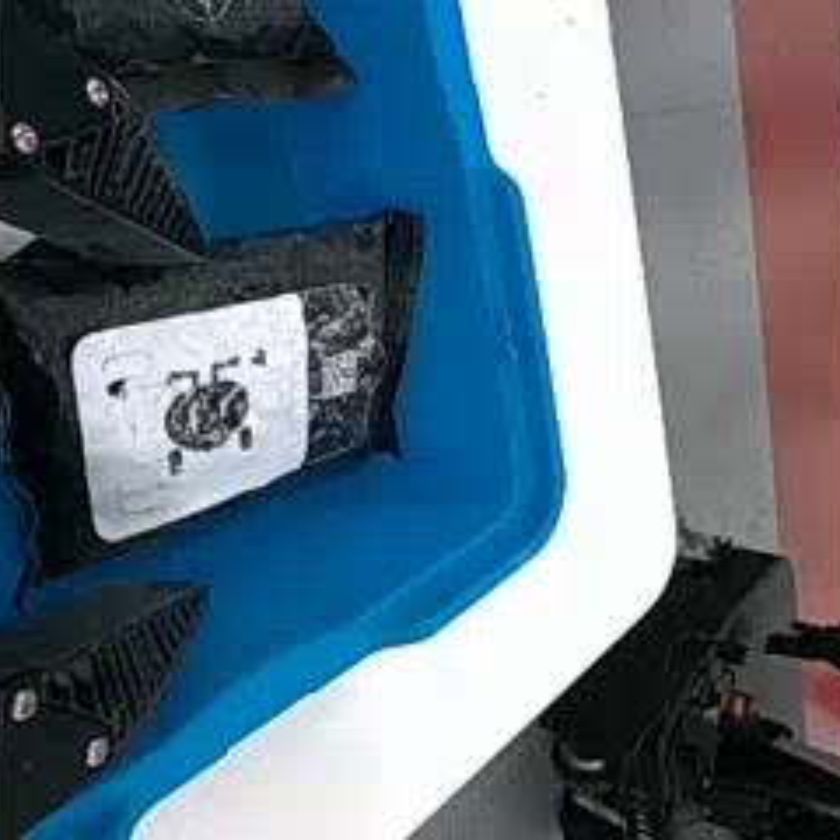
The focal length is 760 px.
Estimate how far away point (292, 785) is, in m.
0.280
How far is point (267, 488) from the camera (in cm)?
26.8
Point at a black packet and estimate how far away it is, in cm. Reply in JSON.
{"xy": [124, 411], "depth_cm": 18.0}
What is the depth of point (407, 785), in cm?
32.1
